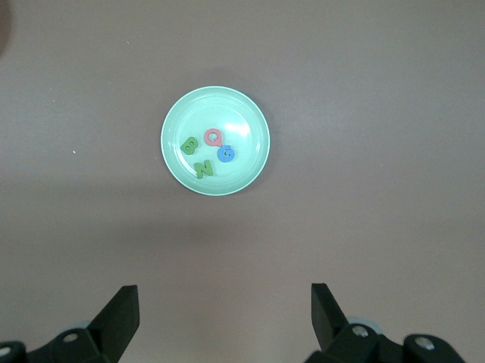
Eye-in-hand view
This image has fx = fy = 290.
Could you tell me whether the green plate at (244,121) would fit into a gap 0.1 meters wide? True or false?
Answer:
False.
